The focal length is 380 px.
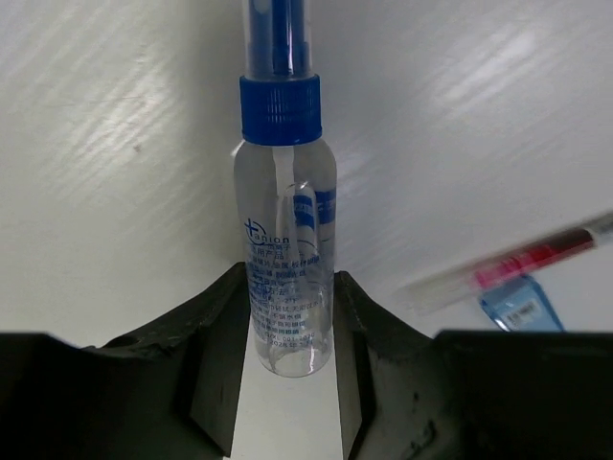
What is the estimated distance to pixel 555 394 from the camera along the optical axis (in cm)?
3.1

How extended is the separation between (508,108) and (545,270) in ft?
0.285

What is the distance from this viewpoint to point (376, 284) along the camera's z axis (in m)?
0.166

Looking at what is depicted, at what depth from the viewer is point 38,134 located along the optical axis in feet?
0.376

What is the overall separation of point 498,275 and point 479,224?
2.9 cm

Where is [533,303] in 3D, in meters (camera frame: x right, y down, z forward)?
(0.103, 0.032, 0.170)

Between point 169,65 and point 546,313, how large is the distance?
0.622 ft

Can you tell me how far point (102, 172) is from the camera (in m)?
0.123

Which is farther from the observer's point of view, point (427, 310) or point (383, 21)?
point (427, 310)

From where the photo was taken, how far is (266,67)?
0.096 metres

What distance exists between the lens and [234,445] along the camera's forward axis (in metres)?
0.214

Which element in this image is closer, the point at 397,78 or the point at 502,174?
the point at 397,78

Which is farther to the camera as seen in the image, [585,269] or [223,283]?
[585,269]

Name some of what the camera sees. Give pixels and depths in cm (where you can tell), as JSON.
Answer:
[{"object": "table", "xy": [479, 115], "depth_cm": 13.2}, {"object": "blue-capped clear bottle", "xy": [285, 192]}]

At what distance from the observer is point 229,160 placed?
12.8 cm

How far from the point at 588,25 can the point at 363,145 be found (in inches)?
3.21

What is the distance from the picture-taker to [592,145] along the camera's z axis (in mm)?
145

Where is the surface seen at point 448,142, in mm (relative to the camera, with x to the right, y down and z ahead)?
(52, -33, 136)
